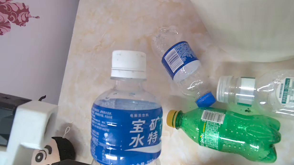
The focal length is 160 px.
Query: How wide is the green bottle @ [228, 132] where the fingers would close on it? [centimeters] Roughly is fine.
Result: Somewhere near 6cm.
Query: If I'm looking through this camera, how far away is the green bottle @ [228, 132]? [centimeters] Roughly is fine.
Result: About 22cm.
